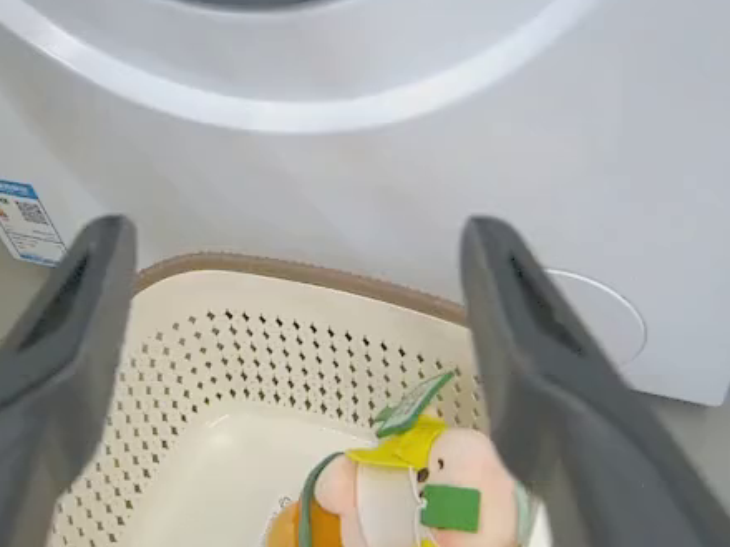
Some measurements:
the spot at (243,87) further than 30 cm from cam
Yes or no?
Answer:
Yes.
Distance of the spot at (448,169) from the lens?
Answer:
I'd estimate 48.8 cm.
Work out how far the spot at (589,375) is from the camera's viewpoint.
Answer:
8.5 cm.
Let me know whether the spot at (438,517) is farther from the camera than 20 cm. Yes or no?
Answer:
Yes.
